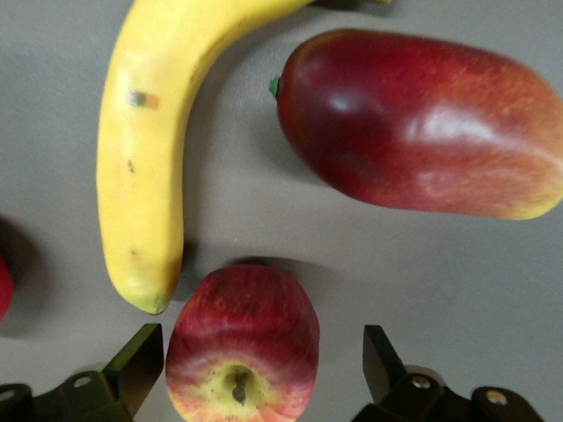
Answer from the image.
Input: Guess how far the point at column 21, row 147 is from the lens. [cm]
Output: ~17.4 cm.
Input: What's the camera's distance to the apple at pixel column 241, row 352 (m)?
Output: ~0.128 m.
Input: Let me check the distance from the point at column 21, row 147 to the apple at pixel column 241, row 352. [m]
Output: ~0.155 m.
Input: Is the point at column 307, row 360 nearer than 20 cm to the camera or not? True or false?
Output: True.
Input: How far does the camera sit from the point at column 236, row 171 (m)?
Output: ~0.174 m.
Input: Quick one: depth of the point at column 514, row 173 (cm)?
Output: ~11.9 cm.
